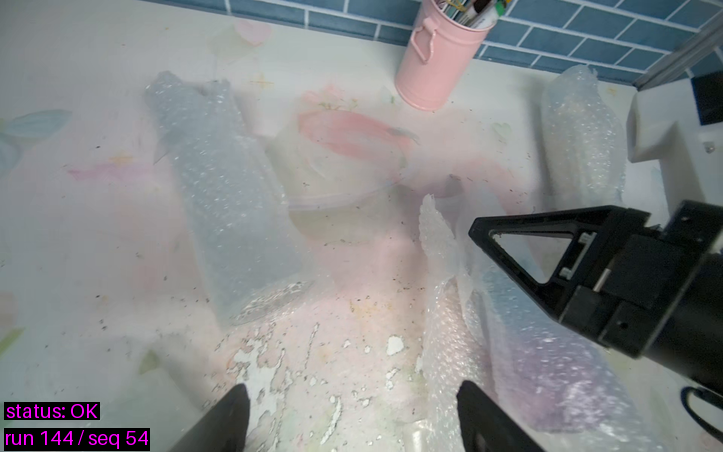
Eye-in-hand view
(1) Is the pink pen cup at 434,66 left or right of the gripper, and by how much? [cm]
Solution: Maybe 11.0 cm to the right.
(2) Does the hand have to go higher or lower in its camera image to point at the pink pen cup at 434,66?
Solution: Up in the wrist-cam view.
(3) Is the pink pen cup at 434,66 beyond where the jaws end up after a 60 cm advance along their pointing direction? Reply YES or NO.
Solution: NO
